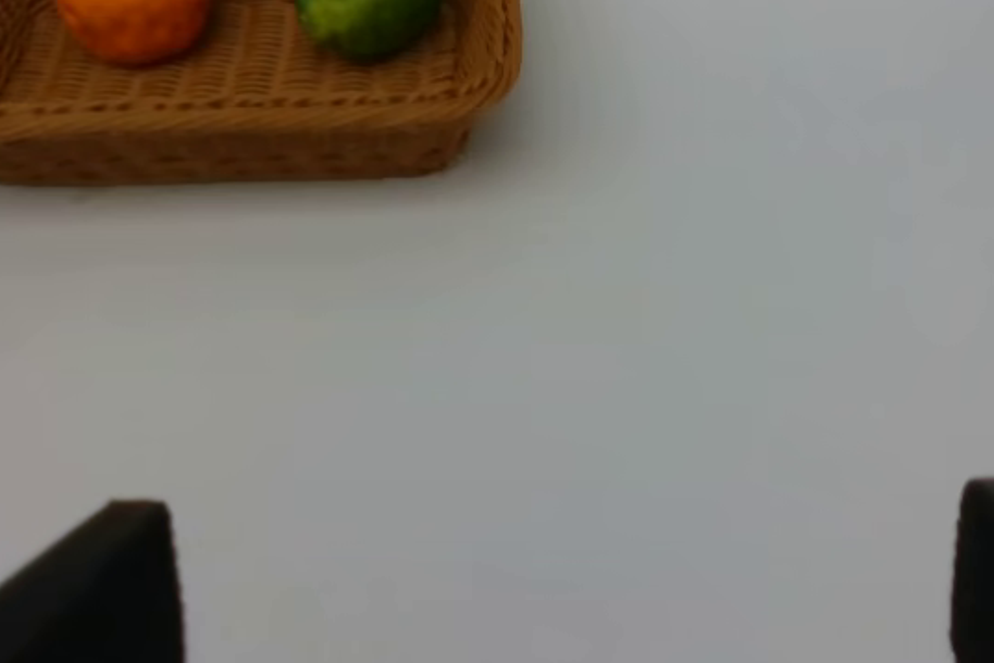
Q: Does the tan basket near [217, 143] lie on the left-hand or right-hand side of the gripper? Use a full sentence.
A: To grasp the tan basket, the jaws have to slide left.
Q: How far ahead along the tool axis is the tan basket from the TCP? Use a full sentence.
A: Along the tool axis, the tan basket sits beyond the tool tip by 15.6 inches.
